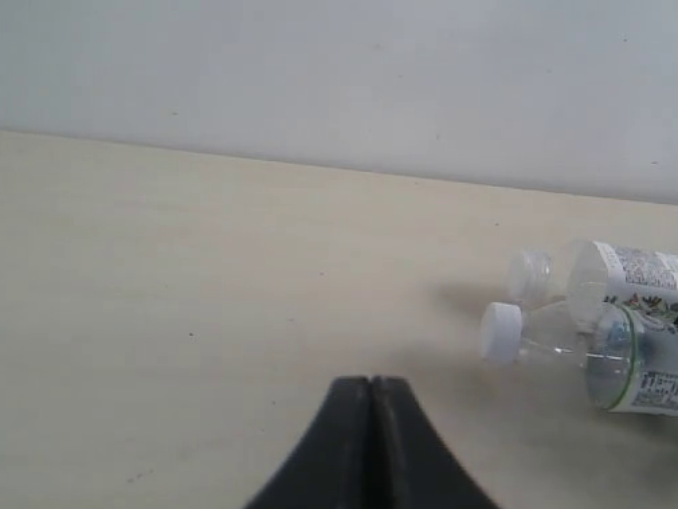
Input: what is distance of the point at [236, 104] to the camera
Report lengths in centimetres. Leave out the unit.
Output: 60.3
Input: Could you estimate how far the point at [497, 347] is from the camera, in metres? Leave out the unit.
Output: 0.428
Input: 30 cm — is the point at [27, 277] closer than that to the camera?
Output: No
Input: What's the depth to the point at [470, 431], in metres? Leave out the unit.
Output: 0.410
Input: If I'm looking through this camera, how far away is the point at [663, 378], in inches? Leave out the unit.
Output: 16.6
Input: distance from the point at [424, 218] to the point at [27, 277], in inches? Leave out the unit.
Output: 12.9
